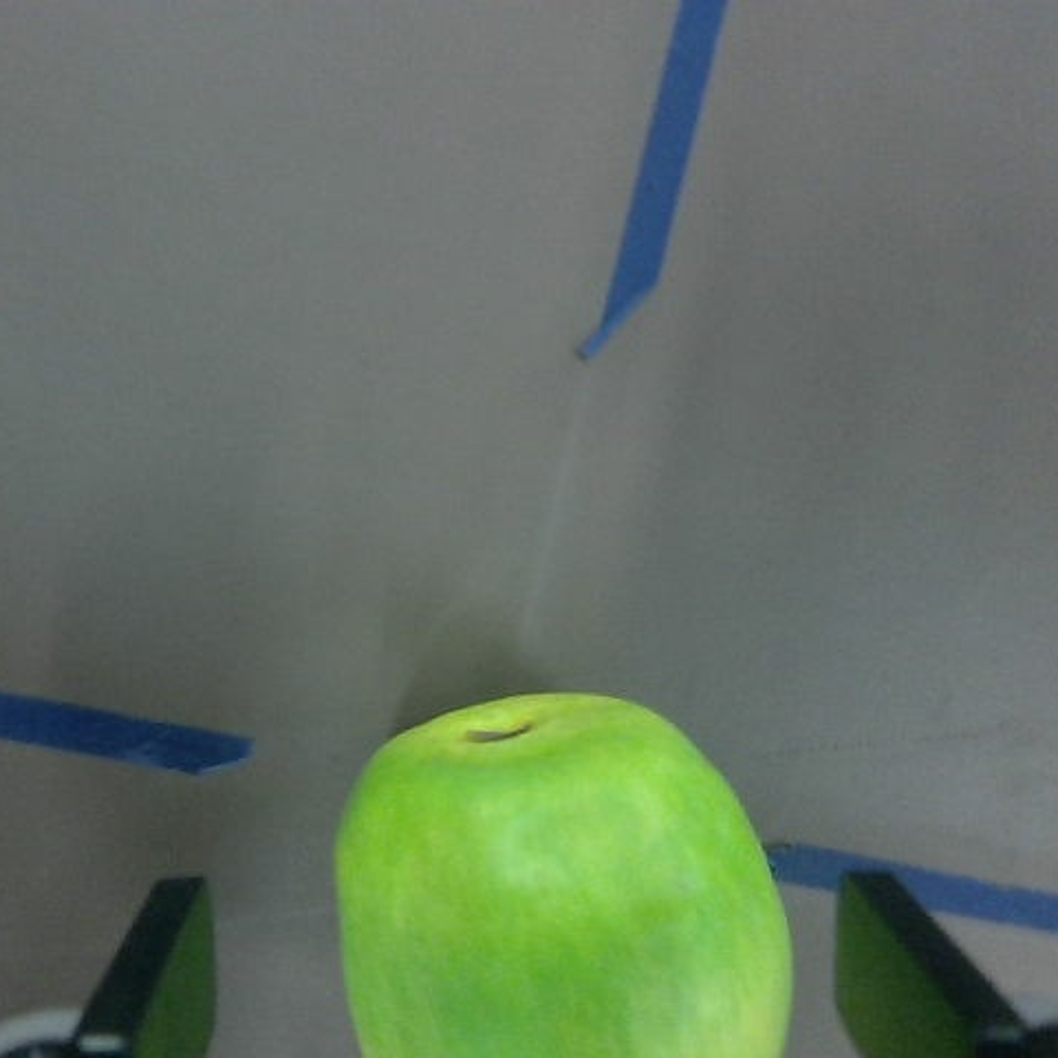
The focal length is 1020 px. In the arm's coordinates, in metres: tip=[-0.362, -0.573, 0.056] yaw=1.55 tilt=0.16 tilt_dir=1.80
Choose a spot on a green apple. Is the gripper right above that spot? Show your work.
Green apple: pixel (565, 882)
Going straight down, the gripper lands at: (517, 899)
Error right in the picture ≈ 0.007 m
Error up in the picture ≈ 0.003 m
Picture right, in the arm's axes = (cos(yaw), sin(yaw)) = (cos(1.55), sin(1.55)) = (0.021, 1.000)
Picture up, in the arm's axes = (-sin(yaw), cos(yaw)) = (-1.000, 0.021)
Move = error right × picture right + error up × picture up = 0.007 × (0.021, 1.000) + 0.003 × (-1.000, 0.021) = (-0.003, 0.007) m
New position = tip + move = (-0.362, -0.573) + (-0.003, 0.007) = (-0.365, -0.566) m
Distance to move = √((-0.003)² + 0.007²) = 0.008 m
Lined up (within 0.02 m)? 0.008 < 0.02, so yes
